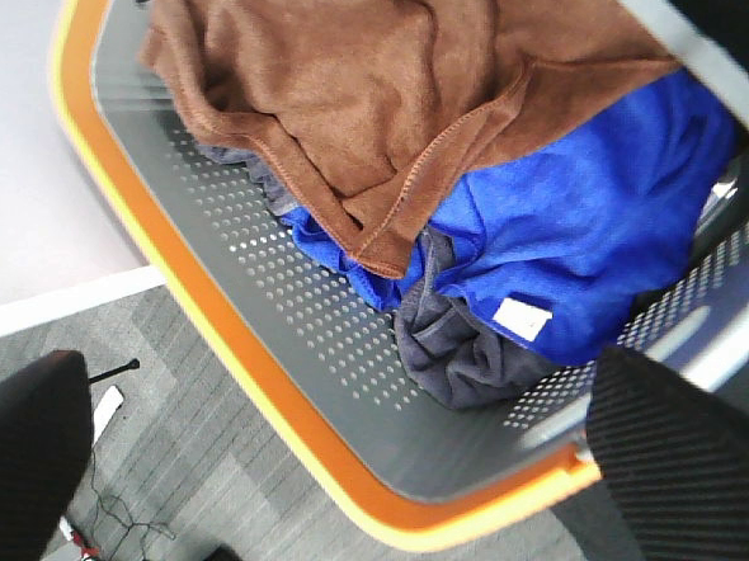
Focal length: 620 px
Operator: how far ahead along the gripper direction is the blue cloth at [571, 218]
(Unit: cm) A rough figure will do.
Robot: 23 cm
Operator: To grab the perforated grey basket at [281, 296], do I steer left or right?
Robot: left
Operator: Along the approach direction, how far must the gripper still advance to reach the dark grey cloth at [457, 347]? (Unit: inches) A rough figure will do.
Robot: 10 in
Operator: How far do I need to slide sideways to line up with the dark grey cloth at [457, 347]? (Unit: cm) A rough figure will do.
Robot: right by 8 cm
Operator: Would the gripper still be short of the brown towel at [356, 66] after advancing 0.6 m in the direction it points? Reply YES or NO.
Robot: NO
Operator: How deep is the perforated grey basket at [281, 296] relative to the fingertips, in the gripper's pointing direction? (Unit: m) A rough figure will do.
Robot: 0.27 m
